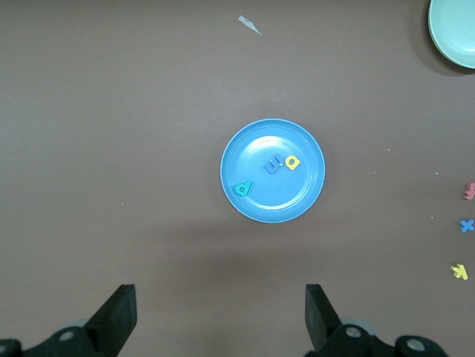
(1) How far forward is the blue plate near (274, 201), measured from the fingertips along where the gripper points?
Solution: ~40.0 cm
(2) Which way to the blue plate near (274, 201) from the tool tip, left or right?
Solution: right
